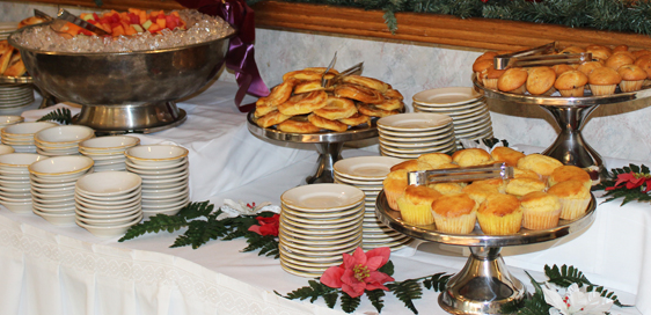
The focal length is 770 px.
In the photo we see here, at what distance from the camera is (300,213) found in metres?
1.23

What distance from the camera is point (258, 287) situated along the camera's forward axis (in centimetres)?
126

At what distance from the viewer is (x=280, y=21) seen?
2009mm

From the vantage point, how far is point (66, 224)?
151 centimetres

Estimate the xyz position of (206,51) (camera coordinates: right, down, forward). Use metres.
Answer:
(-0.26, -0.23, 1.69)

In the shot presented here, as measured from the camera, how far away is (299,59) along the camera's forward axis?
6.80ft

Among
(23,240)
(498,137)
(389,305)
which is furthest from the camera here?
(498,137)

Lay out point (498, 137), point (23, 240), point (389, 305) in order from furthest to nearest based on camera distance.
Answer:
point (498, 137) → point (23, 240) → point (389, 305)

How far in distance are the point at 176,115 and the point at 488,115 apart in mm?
716

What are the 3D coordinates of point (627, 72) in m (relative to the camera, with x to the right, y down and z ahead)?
(0.49, -0.14, 1.28)

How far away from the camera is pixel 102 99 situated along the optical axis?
1.66 m

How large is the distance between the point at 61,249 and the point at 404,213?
74 centimetres

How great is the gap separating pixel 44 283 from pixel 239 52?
0.74 meters

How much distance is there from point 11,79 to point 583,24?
140cm

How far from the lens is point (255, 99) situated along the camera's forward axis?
6.65 ft

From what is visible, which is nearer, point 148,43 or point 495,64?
point 495,64

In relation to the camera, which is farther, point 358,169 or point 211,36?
point 211,36

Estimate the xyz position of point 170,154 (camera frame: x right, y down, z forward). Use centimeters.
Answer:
(-31, -1, 153)

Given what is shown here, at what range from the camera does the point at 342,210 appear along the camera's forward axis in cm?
123

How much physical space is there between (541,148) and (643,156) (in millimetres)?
215

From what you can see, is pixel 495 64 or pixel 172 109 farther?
pixel 172 109

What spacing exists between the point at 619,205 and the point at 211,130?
89 centimetres

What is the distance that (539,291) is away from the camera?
116 centimetres
